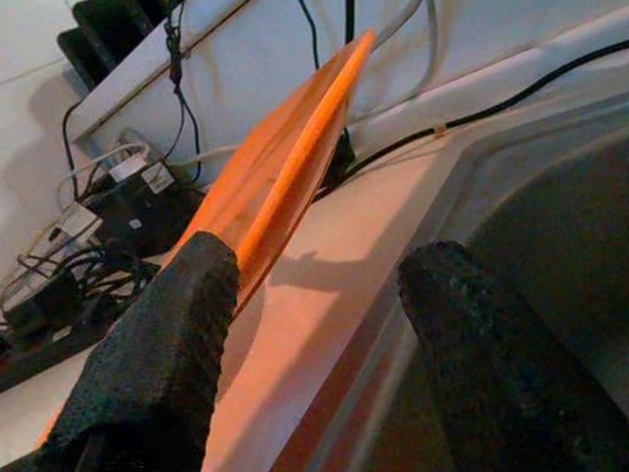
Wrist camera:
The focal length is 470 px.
The spot at pixel x=409, y=309 is how far from the camera? Tell me briefly. 10.0 centimetres, roughly.
How far from the spot at pixel x=448, y=123 is the spot at pixel x=409, y=309? Tell me briefly. Somewhere around 35.7 centimetres.
Give me the direct distance from the spot at pixel x=455, y=134 to the spot at pixel x=498, y=214. Tell me briefly. Looks like 14.7 centimetres.
Compute the depth of the spot at pixel x=151, y=372 in camera coordinates. Tell me briefly. Roughly 6.2 centimetres.
camera-to-spot at pixel x=23, y=349 minus camera-to-spot at pixel x=455, y=134? Answer in a sentence. It's 8.5 centimetres deeper.
Next: the spot at pixel x=179, y=202 or the spot at pixel x=448, y=123, which is closer to the camera? Answer in a sentence. The spot at pixel x=448, y=123 is in front.
What's the depth of the spot at pixel x=498, y=214 in this frame? Answer in a sentence. The spot at pixel x=498, y=214 sits about 29.2 centimetres away.
